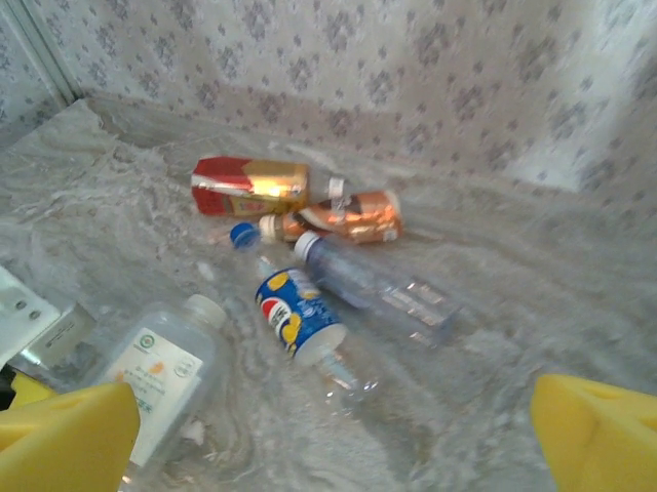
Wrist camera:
closer to viewer the surface at (523, 122) vs the surface at (514, 443) ... the surface at (514, 443)
depth to the surface at (88, 16) ... 0.623 m
the surface at (495, 162) z-depth ... 0.544 m
